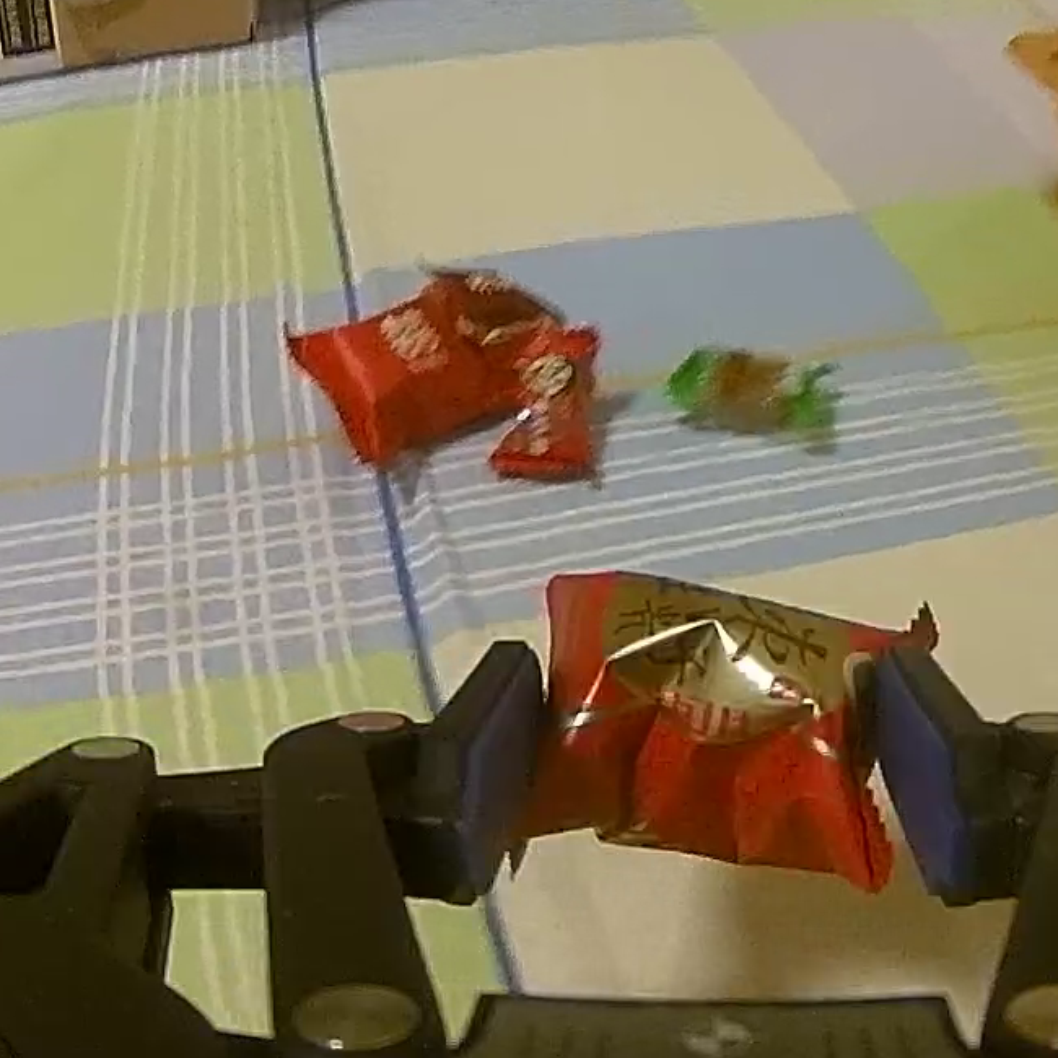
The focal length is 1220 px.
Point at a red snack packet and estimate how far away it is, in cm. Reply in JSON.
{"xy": [695, 707], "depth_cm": 14.0}
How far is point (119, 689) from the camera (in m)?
0.25
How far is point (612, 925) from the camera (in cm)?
22.1
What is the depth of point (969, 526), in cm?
30.9
